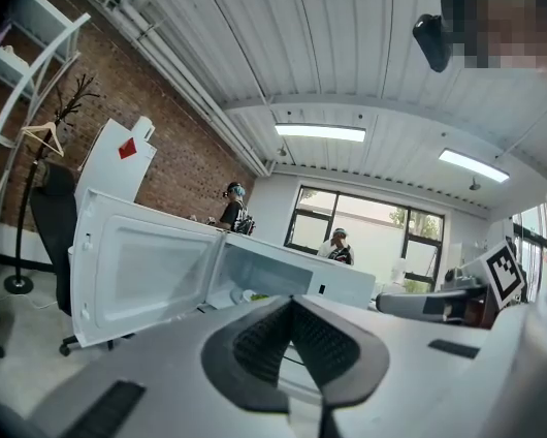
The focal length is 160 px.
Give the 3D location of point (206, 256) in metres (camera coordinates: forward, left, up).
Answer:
(0.403, 0.181, -0.101)

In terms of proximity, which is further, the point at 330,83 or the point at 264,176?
the point at 264,176

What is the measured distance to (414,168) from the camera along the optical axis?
195.4 centimetres

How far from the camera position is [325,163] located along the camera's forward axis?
2.83 m

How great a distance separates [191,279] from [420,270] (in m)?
3.75

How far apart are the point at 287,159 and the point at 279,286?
2994 mm

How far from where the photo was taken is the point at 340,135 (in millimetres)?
1584

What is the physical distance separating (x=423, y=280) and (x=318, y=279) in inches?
140.95

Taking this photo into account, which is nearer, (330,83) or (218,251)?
(218,251)

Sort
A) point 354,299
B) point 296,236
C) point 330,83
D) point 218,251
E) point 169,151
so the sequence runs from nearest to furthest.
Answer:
point 354,299
point 218,251
point 330,83
point 169,151
point 296,236

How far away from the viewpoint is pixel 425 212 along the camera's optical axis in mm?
2379

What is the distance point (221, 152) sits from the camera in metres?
2.54

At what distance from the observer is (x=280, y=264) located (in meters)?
0.61

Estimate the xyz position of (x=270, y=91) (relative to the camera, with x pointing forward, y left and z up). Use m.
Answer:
(1.657, 0.066, 1.620)

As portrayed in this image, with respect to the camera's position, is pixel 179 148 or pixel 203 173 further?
pixel 203 173

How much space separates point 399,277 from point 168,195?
3.58m

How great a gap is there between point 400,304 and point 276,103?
7.018ft

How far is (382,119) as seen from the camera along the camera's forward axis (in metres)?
1.47

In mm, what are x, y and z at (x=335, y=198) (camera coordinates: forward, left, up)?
(3075, -1302, 427)

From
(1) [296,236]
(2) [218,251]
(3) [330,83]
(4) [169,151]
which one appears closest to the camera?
(2) [218,251]

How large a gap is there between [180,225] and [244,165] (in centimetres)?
307.3

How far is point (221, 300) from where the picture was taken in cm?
41.8

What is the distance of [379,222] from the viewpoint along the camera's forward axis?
2.71m
